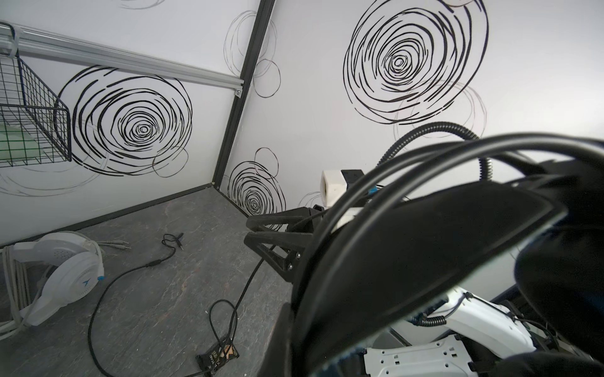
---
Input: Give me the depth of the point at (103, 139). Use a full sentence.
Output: In camera coordinates, the point at (103, 139) has a depth of 53 centimetres.
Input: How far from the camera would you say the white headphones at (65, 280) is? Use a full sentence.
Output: The estimated depth of the white headphones at (65, 280) from the camera is 39 centimetres.
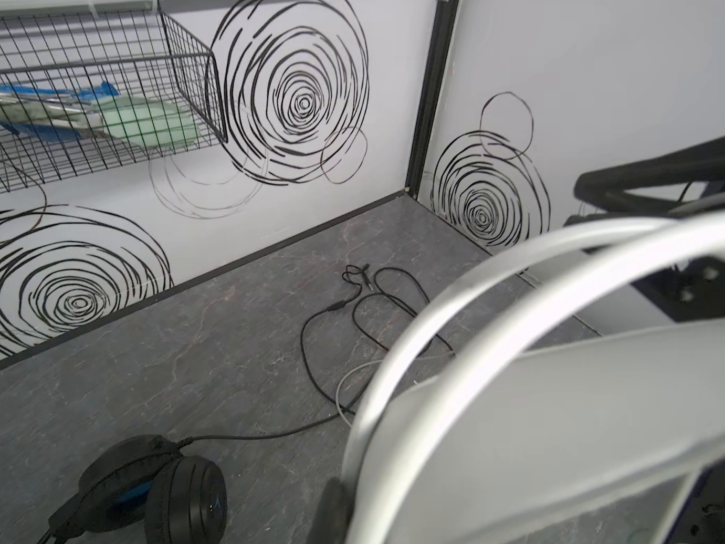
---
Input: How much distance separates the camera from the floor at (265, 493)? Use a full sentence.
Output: The distance from the camera to the floor at (265, 493) is 43 centimetres.
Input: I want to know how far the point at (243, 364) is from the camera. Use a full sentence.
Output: In this image, the depth of the point at (243, 364) is roughly 55 centimetres.
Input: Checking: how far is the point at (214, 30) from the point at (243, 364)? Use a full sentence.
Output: The estimated distance from the point at (243, 364) to the point at (214, 30) is 46 centimetres.
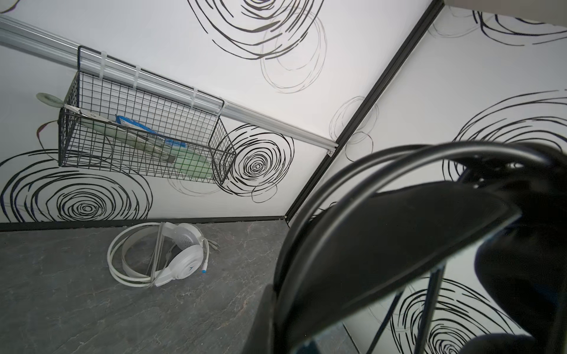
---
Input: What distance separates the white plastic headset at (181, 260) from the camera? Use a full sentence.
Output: From the lens, the white plastic headset at (181, 260) is about 51 centimetres away.
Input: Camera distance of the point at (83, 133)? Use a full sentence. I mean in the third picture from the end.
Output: Judging by eye, the point at (83, 133) is 49 centimetres from the camera.
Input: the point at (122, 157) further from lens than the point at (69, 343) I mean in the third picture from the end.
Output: yes
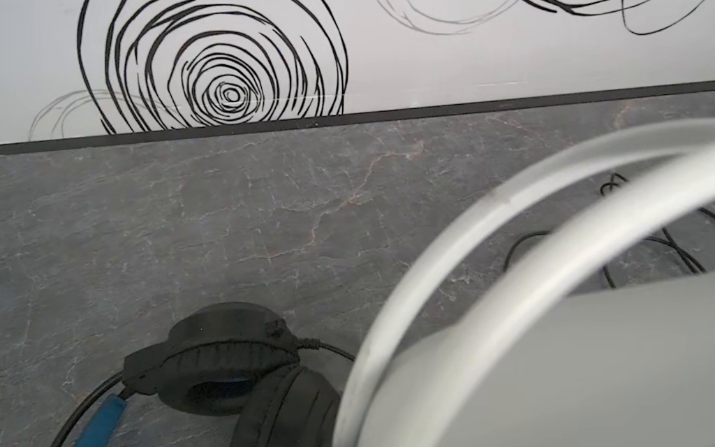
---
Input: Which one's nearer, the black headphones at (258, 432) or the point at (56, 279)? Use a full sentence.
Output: Of the black headphones at (258, 432) and the point at (56, 279), nearest the camera position is the black headphones at (258, 432).
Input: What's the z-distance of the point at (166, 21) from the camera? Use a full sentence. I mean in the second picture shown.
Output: Looking through the camera, the point at (166, 21) is about 46 centimetres away.
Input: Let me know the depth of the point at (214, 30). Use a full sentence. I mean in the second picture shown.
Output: From the lens, the point at (214, 30) is about 51 centimetres away.
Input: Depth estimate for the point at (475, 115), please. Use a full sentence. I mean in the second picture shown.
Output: From the lens, the point at (475, 115) is about 76 centimetres away.
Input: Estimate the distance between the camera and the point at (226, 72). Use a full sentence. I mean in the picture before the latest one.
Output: The depth of the point at (226, 72) is 49 centimetres.
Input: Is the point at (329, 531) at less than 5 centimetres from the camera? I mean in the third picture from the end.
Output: no
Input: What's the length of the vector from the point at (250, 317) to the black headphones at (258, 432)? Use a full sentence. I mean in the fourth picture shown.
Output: A string stretched from the point at (250, 317) to the black headphones at (258, 432) would measure 8 centimetres.
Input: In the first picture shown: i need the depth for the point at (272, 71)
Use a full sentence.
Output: The scene depth at the point at (272, 71) is 73 centimetres.
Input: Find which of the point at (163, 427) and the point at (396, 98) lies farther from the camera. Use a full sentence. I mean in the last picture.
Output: Of the point at (163, 427) and the point at (396, 98), the one with the larger depth is the point at (396, 98).
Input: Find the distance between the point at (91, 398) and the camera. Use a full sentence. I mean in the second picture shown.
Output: The range from the camera to the point at (91, 398) is 49 centimetres.
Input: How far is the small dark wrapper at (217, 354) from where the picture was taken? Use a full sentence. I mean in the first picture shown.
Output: Seen from the camera, the small dark wrapper at (217, 354) lies at a depth of 47 centimetres.
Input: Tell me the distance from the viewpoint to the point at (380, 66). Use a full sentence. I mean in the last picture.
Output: The photo places the point at (380, 66) at a depth of 59 centimetres.
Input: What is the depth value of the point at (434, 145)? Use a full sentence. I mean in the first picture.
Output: Relative to the camera, the point at (434, 145) sits at a depth of 9 centimetres.
